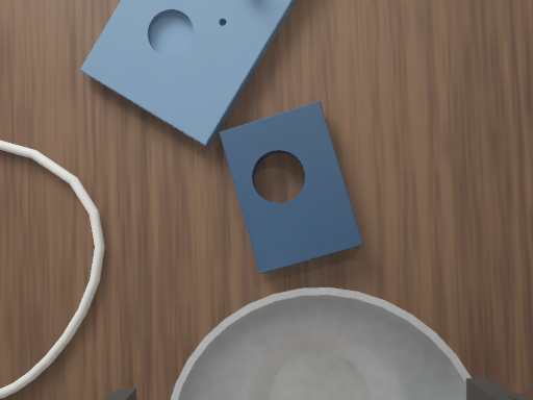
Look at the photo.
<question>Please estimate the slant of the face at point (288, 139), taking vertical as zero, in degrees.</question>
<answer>90</answer>
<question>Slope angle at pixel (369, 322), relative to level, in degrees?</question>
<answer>53</answer>
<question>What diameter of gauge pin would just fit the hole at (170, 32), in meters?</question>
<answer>0.025</answer>
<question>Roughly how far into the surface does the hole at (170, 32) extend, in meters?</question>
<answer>0.004</answer>
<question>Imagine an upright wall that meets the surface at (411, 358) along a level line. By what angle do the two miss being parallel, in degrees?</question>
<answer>36</answer>
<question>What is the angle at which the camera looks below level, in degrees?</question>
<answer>84</answer>
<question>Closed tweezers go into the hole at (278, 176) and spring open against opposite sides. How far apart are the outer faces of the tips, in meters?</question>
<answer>0.027</answer>
